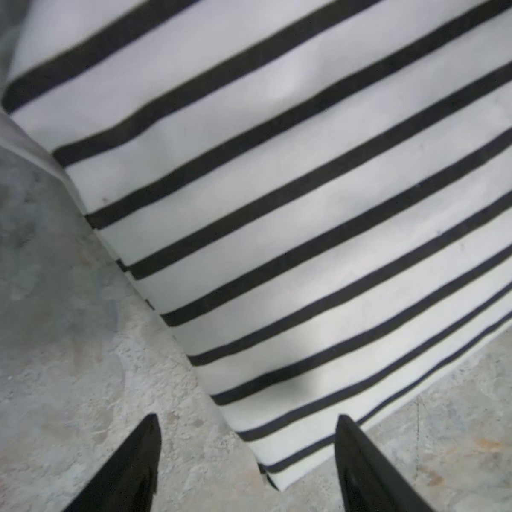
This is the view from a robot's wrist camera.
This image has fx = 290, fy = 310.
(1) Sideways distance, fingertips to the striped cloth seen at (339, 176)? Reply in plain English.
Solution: With respect to the gripper tips, the lateral displacement of the striped cloth seen at (339, 176) is 29 mm to the right.
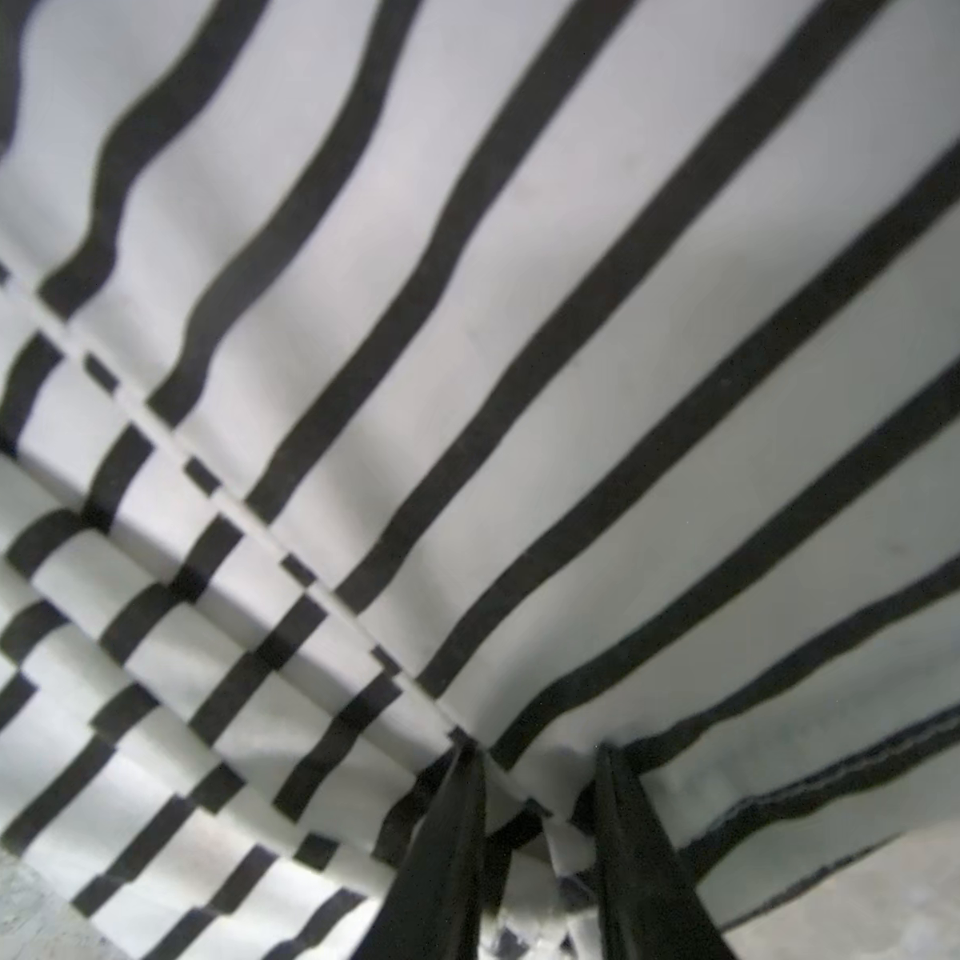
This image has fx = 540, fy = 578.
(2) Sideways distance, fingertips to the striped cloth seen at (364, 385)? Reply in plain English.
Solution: With respect to the gripper tips, the lateral displacement of the striped cloth seen at (364, 385) is 23 mm to the left.
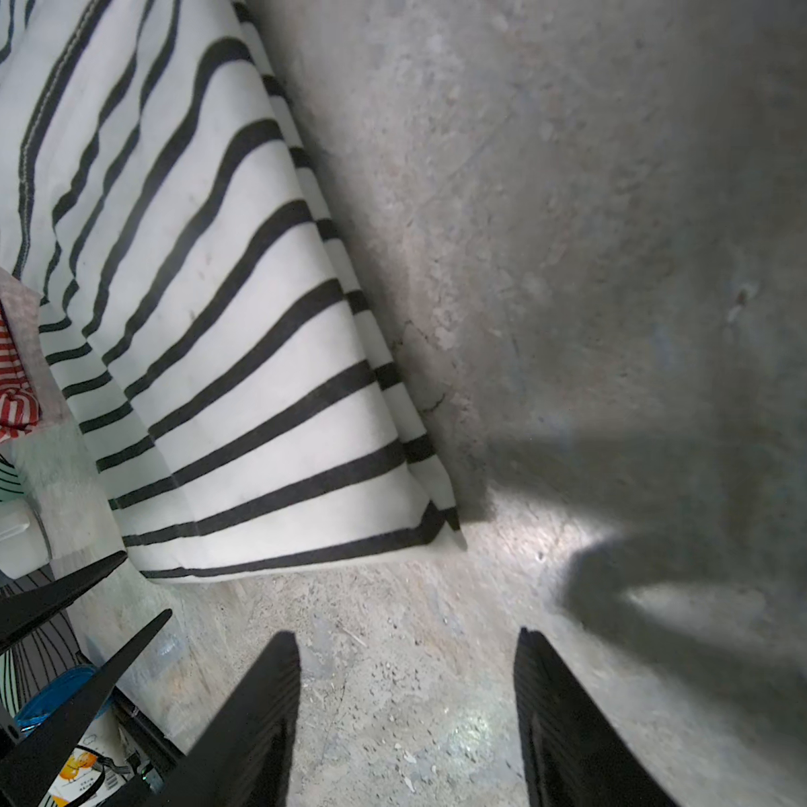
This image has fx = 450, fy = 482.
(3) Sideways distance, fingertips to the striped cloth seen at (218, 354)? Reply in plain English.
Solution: With respect to the gripper tips, the lateral displacement of the striped cloth seen at (218, 354) is 49 mm to the left.
